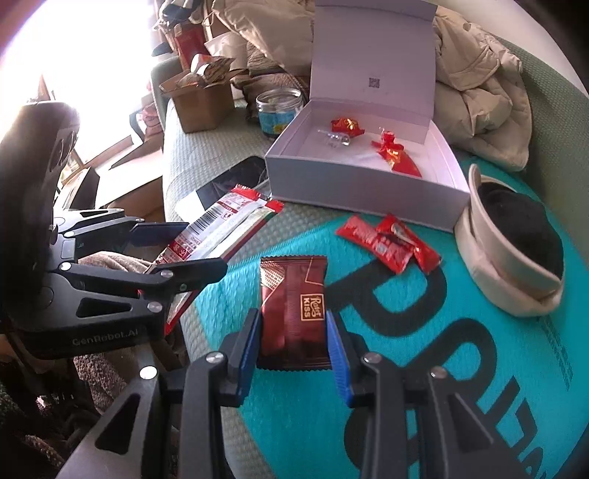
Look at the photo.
Say the depth of point 230,345. A rough figure will do. -> 9 cm
Determine whether point 337,362 is located at a distance greater than 5 cm from the camera. -> Yes
I'd like the distance from the camera to point 243,122. A rough figure will do. -> 41 cm
